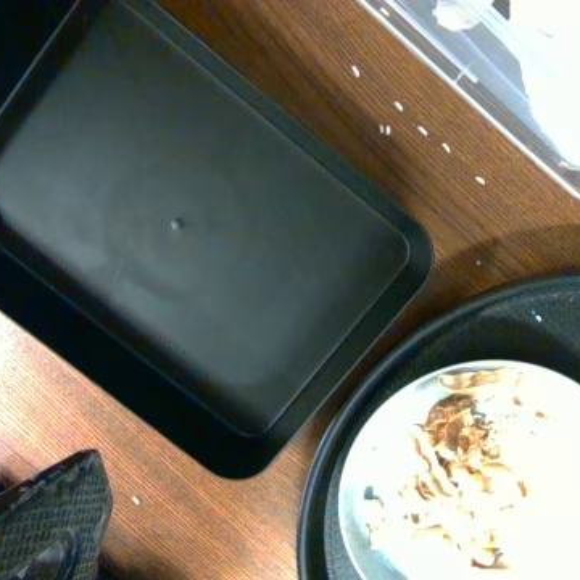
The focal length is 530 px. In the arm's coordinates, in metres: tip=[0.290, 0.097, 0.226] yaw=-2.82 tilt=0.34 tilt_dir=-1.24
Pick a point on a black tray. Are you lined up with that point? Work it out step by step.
Black tray: at (102, 179)
Spot straight below the gripper: (366, 302)
Offset right in the image ≈ -0.165 m
Offset up in the image ≈ 0.075 m
Image right, in the arm's axes = (cos(yaw), sin(yaw)) = (cos(-2.82), sin(-2.82)) = (-0.949, -0.316)
Image up, in the arm's axes = (-sin(yaw), cos(yaw)) = (0.316, -0.949)
Move = offset right · image right + offset up · image up = -0.165 · (-0.949, -0.316) + 0.075 · (0.316, -0.949) = (0.180, -0.019) m
New position = tip + move = (0.290, 0.097) + (0.180, -0.019) = (0.470, 0.078) m
Length of the move = √(0.180² + (-0.019)²) = 0.181 m
Lined up (within 0.02 m)? 0.181 ≥ 0.02, so no
